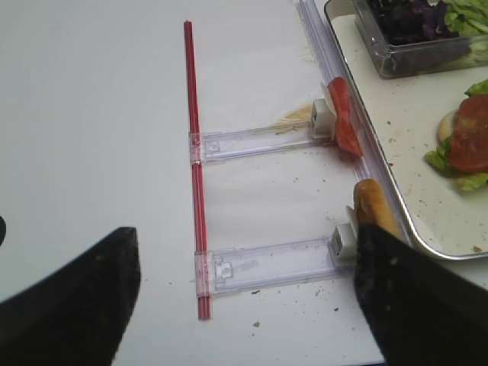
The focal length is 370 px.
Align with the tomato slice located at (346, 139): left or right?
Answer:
right
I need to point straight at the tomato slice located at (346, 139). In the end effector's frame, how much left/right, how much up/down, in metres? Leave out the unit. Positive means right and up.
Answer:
[0.099, -0.038]
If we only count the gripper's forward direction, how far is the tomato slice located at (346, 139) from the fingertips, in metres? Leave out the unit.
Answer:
0.240
